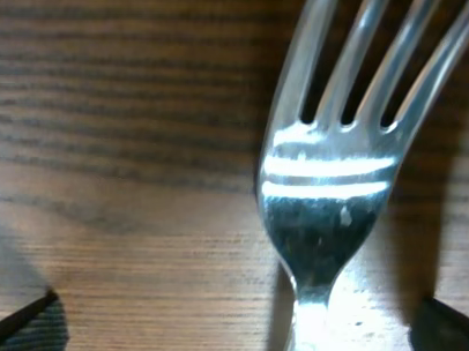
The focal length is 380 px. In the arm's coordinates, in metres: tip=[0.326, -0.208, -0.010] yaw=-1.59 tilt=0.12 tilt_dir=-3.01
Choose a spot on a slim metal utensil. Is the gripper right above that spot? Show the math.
Slim metal utensil: pixel (330, 162)
Where the gripper would land: (232, 310)
Error right in the picture ≈ 0.017 m
Error up in the picture ≈ 0.046 m
Picture right, in the arm's axes = (cos(yaw), sin(yaw)) = (cos(-1.59), sin(-1.59)) = (-0.019, -1.000)
Picture up, in the arm's axes = (-sin(yaw), cos(yaw)) = (1.000, -0.019)
Move = error right × picture right + error up × picture up = 0.017 × (-0.019, -1.000) + 0.046 × (1.000, -0.019) = (0.046, -0.018) m
New position = tip + move = (0.326, -0.208) + (0.046, -0.018) = (0.372, -0.226) m
Length of the move = √(0.046² + (-0.018)²) = 0.049 m
Lined up (within 0.02 m)? 0.049 ≥ 0.02, so no
